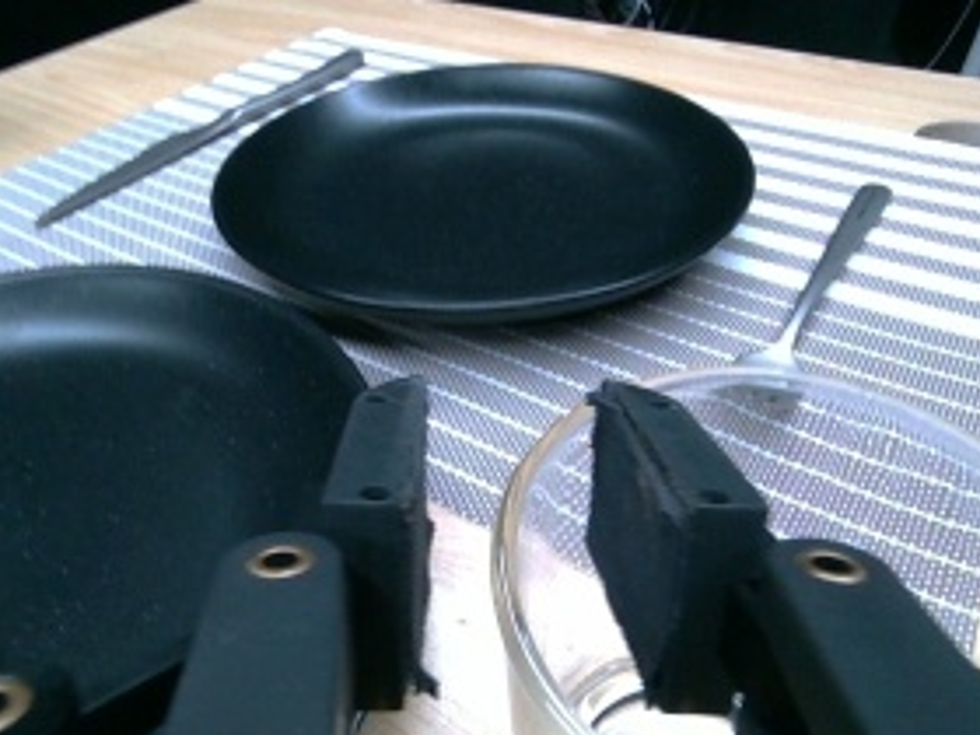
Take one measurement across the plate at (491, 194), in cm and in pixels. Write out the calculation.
Real size ≈ 20.1 cm
Edge pixels: (215, 192), (750, 192)
Size in pixels = 750 - 215 = 535 px
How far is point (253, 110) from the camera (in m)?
0.414
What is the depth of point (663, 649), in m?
0.078
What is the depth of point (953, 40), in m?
1.561
